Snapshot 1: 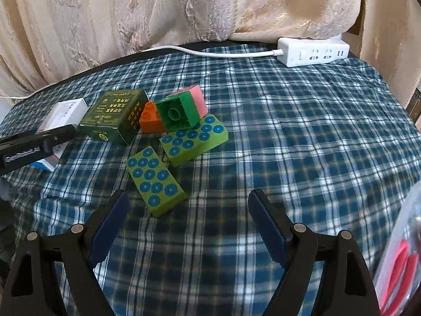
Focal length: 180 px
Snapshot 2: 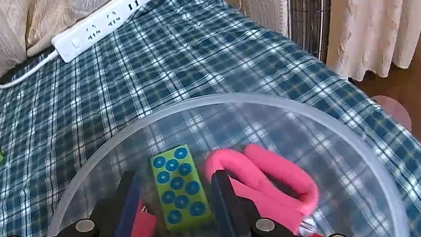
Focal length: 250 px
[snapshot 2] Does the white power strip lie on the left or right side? left
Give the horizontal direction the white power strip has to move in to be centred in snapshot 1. left
